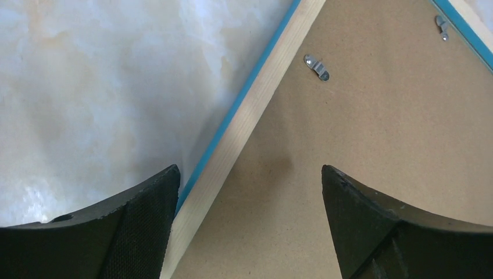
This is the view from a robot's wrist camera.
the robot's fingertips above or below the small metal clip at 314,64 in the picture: below
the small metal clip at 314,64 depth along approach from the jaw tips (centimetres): 7.6
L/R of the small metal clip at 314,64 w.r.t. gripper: right
